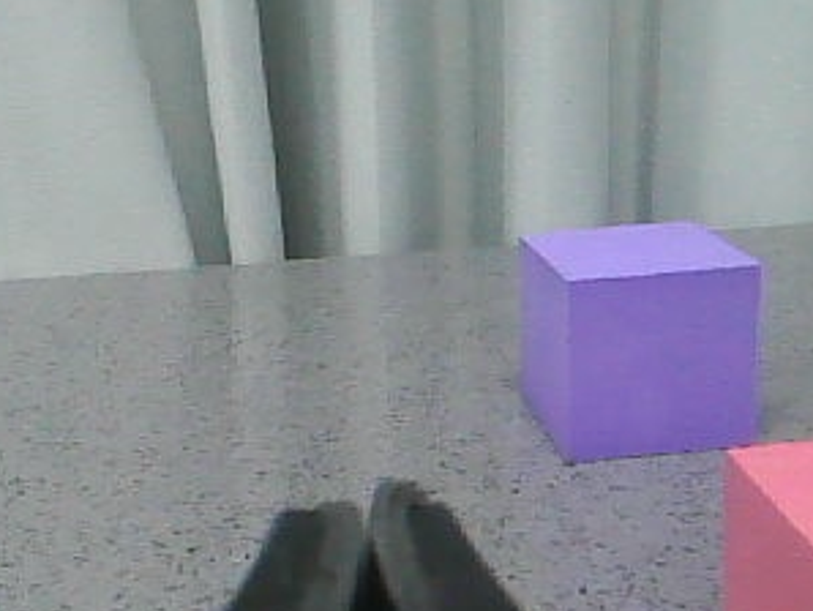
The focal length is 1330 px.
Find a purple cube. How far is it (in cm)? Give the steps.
Position in the image: (639, 315)
Edges: (522, 342), (757, 342)
Apparent size = 757 - 522 = 235 px
Physical size ≈ 7.8 cm
Distance from the camera = focal length * physical size / apparent size = 1330 * 7.8 / 235 = 44.1 cm
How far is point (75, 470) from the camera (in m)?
0.432
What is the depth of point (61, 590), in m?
0.355
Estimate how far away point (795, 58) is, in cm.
66.9
